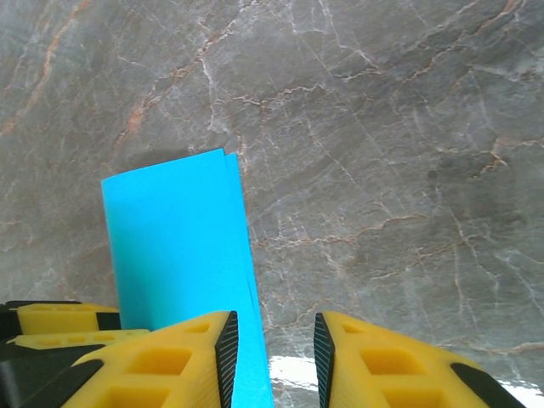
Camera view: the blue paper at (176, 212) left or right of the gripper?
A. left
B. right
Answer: A
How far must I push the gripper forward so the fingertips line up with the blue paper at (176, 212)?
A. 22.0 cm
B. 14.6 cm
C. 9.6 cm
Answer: C
